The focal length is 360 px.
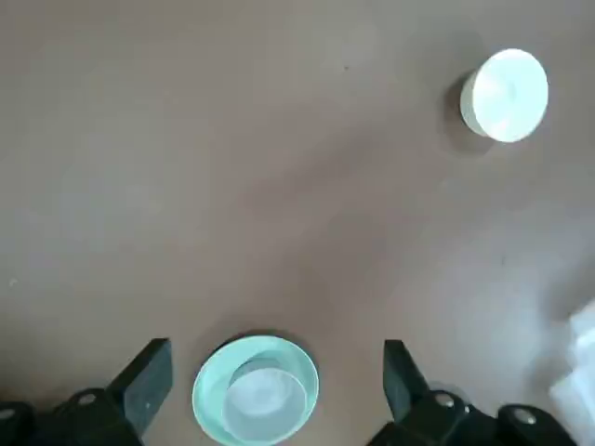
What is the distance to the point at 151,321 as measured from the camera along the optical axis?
0.493 metres

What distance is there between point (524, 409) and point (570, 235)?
66.2 centimetres

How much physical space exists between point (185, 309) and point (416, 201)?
36.9cm

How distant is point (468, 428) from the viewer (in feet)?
0.292

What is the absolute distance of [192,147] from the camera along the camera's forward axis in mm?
463

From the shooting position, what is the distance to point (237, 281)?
50.7 centimetres

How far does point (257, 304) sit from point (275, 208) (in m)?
0.141

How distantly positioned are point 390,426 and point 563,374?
79.3 centimetres

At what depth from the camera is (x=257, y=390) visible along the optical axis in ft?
1.762

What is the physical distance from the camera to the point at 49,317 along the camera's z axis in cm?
46.5

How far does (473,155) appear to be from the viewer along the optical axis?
0.547 m

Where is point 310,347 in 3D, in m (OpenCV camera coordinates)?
(0.018, 0.182, 0.550)

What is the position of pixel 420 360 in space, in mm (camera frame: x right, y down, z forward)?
(202, 219, 596)

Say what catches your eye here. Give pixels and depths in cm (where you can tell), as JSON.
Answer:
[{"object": "pale-green glass dish", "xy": [212, 392]}, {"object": "white bowl", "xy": [506, 94], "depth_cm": 53.5}]

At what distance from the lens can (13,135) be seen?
0.419 metres

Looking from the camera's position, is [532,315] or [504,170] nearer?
[504,170]

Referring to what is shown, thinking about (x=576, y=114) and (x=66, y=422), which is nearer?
(x=66, y=422)

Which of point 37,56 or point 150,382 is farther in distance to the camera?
point 37,56
